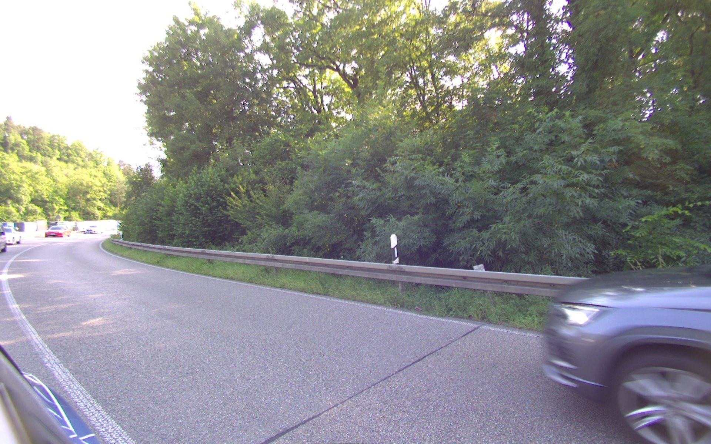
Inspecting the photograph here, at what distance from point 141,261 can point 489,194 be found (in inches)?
620

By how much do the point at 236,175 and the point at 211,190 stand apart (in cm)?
236

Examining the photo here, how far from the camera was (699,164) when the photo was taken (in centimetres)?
935

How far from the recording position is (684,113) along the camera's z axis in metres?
8.31

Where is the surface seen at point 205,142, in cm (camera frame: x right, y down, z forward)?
(-1044, -547, 2664)

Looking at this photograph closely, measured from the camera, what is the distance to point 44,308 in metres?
6.73

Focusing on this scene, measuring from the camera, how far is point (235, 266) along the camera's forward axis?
12.3m

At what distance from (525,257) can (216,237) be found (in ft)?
46.6

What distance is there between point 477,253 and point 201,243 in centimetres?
1377

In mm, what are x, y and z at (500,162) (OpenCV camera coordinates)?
(3233, -1206, 7948)

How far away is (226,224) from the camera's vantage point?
1754 cm

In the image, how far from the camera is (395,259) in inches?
283

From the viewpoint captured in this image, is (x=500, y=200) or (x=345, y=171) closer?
(x=500, y=200)

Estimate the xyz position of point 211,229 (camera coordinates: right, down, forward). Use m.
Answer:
(-6.53, 0.39, 17.43)

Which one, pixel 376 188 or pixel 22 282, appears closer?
pixel 376 188

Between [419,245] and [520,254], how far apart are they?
1.84 metres

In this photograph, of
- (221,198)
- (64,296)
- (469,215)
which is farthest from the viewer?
(221,198)

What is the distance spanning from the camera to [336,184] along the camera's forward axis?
12126 millimetres

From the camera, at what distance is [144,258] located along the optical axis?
1696 centimetres

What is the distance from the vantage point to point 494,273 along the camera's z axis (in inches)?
268

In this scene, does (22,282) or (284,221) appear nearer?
(22,282)

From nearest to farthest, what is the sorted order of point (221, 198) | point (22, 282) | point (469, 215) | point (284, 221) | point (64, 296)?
1. point (469, 215)
2. point (64, 296)
3. point (22, 282)
4. point (284, 221)
5. point (221, 198)

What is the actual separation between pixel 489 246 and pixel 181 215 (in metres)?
15.9
